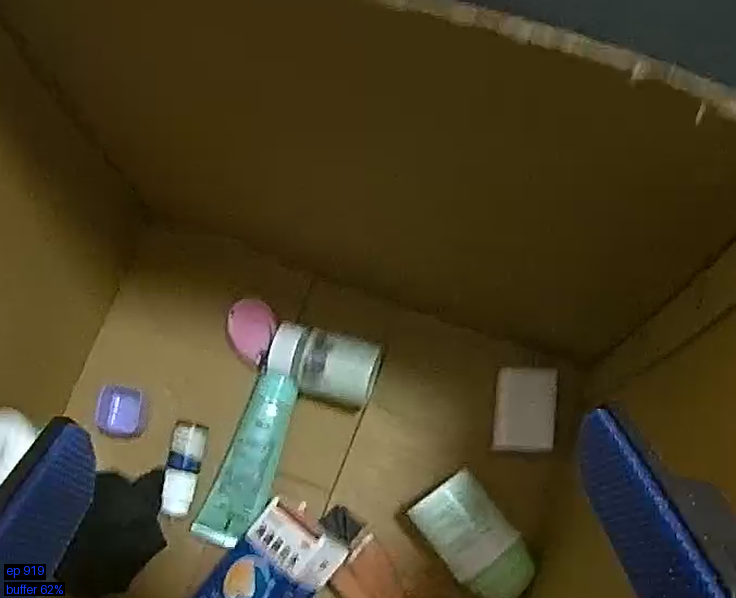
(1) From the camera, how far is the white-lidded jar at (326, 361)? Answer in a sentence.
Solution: The white-lidded jar at (326, 361) lies at roughly 41.7 cm from the camera.
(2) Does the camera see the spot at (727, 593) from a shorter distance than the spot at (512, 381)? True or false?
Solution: true
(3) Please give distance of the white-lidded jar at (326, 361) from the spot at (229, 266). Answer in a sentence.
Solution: From the white-lidded jar at (326, 361) to the spot at (229, 266) it is 11.0 cm.
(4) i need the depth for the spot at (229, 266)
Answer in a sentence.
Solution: Measured from the camera, the spot at (229, 266) is 47.1 cm away.
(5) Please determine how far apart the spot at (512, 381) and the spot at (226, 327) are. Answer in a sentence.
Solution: The distance of the spot at (512, 381) from the spot at (226, 327) is about 19.5 cm.
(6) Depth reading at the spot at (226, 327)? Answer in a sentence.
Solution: The range from the camera to the spot at (226, 327) is 45.4 cm.
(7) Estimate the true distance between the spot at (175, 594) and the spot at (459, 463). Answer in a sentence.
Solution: The vector from the spot at (175, 594) to the spot at (459, 463) has a length of 20.6 cm.
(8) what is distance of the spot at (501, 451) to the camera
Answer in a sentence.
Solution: The spot at (501, 451) is at a depth of 42.1 cm.
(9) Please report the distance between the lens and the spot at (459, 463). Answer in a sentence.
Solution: Along the camera's viewing axis, the spot at (459, 463) is 42.2 cm out.
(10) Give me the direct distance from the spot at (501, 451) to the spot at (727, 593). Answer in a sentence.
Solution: As the crow flies, the spot at (501, 451) to the spot at (727, 593) is 36.2 cm.
